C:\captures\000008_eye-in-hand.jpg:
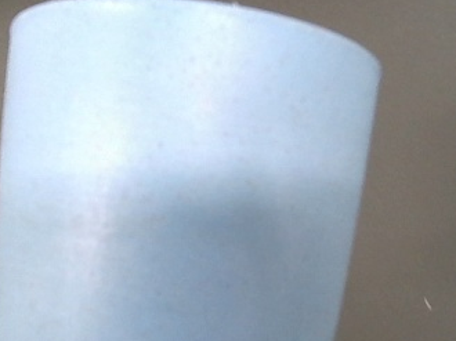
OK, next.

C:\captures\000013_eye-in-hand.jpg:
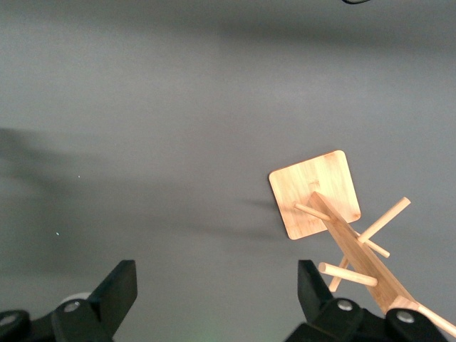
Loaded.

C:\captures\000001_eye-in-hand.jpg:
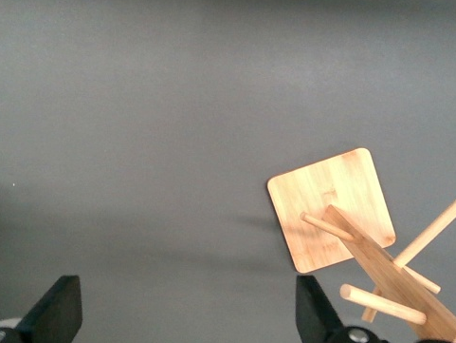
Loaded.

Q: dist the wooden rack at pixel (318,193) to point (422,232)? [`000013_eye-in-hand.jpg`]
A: Around 25.7 cm.
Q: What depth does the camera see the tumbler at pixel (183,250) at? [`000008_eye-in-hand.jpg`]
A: Around 8.1 cm.
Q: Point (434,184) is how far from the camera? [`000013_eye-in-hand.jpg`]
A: Around 57.1 cm.
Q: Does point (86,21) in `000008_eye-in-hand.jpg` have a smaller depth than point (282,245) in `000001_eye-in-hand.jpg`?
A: Yep.
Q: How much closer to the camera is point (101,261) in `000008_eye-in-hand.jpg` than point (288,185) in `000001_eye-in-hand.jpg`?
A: 48.5 cm.
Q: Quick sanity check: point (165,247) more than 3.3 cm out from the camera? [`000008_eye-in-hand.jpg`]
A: Yep.
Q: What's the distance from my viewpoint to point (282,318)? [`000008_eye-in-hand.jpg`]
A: Around 9.1 cm.
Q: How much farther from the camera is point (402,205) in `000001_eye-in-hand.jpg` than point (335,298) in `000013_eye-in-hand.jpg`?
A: 47.1 cm.
